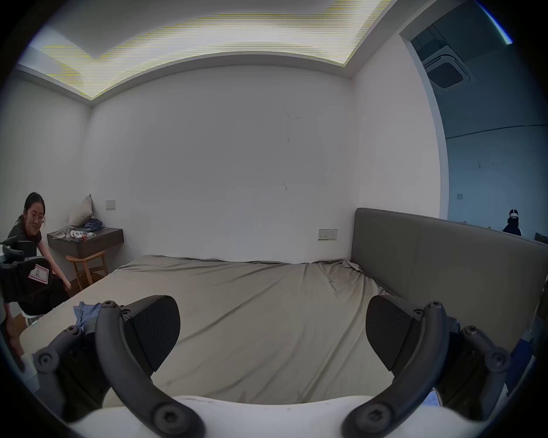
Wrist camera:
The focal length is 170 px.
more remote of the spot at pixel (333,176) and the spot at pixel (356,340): the spot at pixel (333,176)
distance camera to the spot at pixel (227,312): 0.7 m
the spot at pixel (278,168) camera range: 1.3 m
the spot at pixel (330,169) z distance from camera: 1.3 m
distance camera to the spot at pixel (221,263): 1.3 m
